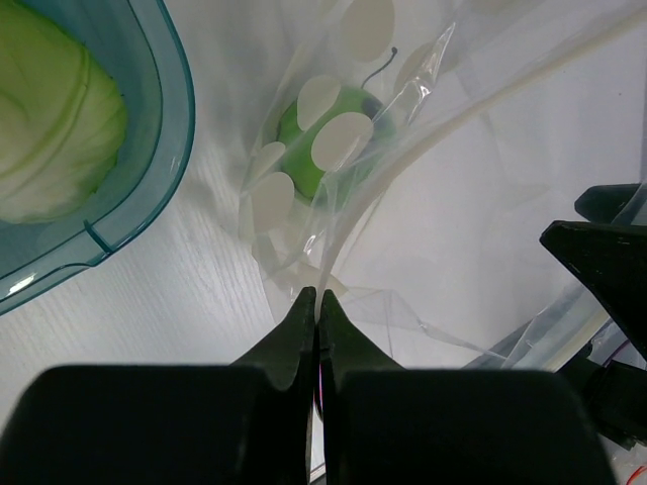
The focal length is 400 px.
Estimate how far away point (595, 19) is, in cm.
43.6
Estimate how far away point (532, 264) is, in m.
0.485
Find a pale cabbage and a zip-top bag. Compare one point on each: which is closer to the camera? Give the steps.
Pale cabbage: pixel (56, 121), depth ≈ 16.0 cm
Zip-top bag: pixel (425, 202), depth ≈ 37.7 cm
Depths: 16.0 < 37.7
Closer to the camera: pale cabbage
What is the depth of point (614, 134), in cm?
50.8
